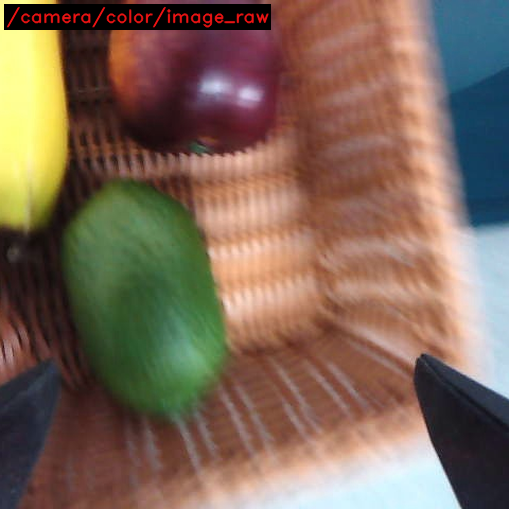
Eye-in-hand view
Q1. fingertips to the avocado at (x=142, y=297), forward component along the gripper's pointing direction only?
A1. 3.6 centimeters

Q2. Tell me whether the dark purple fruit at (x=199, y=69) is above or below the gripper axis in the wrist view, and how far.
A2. up 7.3 centimeters

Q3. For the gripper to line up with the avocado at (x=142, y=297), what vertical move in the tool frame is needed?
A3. up 0.3 centimeters

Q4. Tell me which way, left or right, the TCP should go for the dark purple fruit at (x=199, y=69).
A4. left

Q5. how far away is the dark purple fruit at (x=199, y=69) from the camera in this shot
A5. 15.2 centimeters

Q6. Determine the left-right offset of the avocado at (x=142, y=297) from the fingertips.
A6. left 3.2 centimeters

